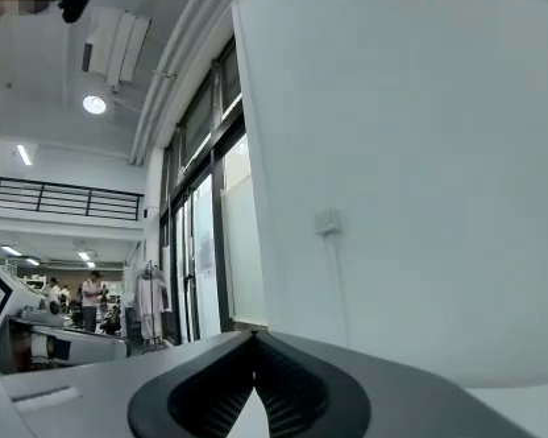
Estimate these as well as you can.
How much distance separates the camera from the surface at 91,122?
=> Close to 3.59 m.
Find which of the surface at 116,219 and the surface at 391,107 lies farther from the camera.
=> It's the surface at 116,219.
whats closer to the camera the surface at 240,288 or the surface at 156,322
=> The closer one is the surface at 240,288.
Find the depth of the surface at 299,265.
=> The camera is 0.78 m from the surface at 299,265.
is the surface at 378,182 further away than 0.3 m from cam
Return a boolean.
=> true
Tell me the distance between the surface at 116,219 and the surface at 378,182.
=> Just about 5.20 m.
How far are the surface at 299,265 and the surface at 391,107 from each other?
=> Close to 0.66 m.
